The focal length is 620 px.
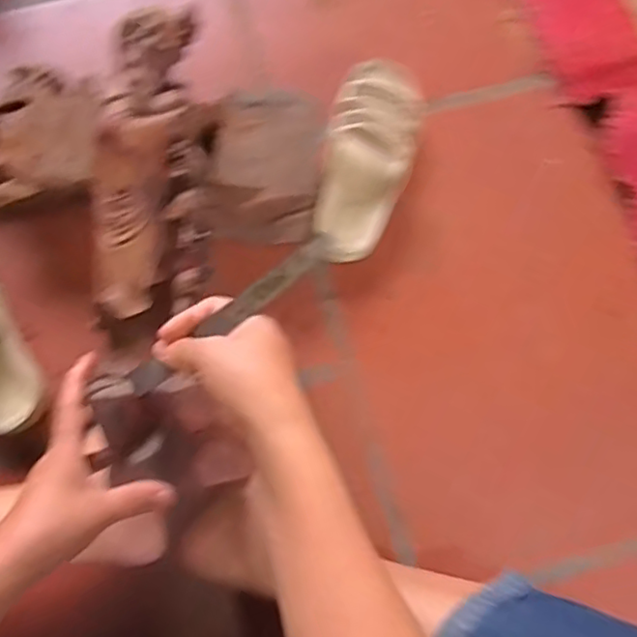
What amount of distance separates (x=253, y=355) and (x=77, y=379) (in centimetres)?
15.0

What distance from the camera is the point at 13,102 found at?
0.59m

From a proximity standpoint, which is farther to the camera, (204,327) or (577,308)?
(577,308)

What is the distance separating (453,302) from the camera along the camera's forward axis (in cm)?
69.7

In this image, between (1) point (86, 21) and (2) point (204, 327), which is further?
(1) point (86, 21)

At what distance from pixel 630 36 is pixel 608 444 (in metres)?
0.47

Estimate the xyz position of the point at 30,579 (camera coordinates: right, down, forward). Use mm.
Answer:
(-178, 161, 363)

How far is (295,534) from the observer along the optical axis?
1.121 ft

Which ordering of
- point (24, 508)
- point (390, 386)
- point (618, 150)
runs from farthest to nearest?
point (618, 150), point (390, 386), point (24, 508)

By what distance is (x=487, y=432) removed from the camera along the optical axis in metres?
0.70

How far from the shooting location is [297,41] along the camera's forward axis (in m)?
0.74

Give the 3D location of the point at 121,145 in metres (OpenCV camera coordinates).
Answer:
(-0.155, -0.134, 0.471)

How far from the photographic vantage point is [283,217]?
0.60 meters

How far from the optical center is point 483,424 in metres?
0.70

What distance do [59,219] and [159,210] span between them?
0.20 metres

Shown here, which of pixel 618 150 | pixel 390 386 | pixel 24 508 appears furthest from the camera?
pixel 618 150

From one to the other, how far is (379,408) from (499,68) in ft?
1.38

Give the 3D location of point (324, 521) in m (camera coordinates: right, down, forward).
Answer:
(0.001, 0.110, 0.339)

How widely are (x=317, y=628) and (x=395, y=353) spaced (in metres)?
0.38

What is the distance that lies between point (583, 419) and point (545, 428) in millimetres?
39

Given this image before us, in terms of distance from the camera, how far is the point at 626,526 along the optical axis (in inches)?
26.96

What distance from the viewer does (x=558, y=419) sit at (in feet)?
2.31
